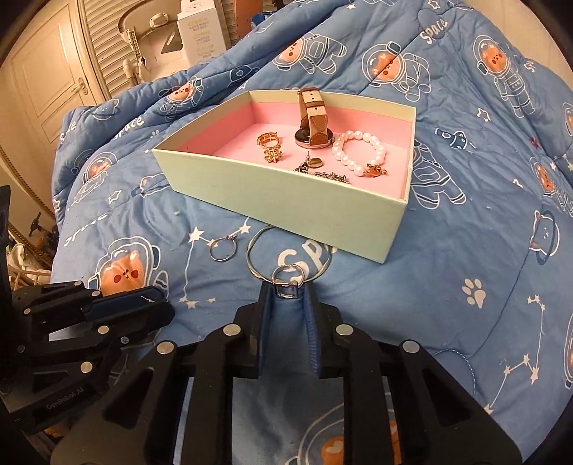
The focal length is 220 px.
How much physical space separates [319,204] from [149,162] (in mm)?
240

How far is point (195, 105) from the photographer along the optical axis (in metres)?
0.318

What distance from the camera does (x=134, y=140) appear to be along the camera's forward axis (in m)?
0.277

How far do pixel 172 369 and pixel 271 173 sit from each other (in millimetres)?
98

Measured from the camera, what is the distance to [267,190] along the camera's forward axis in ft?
0.401

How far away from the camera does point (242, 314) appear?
0.304 feet

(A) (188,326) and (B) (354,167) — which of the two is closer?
(A) (188,326)

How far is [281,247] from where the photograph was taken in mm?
139

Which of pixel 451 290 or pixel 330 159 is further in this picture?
pixel 330 159

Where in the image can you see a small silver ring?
(222, 248)

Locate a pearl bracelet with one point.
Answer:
(358, 152)

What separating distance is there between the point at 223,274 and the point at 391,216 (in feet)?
0.331

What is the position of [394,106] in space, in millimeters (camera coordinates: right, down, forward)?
(103, -119, 167)

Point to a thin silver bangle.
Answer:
(258, 243)

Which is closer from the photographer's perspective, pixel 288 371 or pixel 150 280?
pixel 288 371

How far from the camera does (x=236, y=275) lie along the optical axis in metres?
0.129

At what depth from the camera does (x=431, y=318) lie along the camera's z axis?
9.4cm

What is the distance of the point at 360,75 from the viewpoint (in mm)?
245

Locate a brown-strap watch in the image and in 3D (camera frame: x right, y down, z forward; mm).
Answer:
(315, 118), at (26, -97, 171)

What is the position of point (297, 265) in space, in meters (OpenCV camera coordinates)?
(0.007, 0.020, 0.129)

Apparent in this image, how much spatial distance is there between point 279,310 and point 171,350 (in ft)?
0.205

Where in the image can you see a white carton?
(201,36)
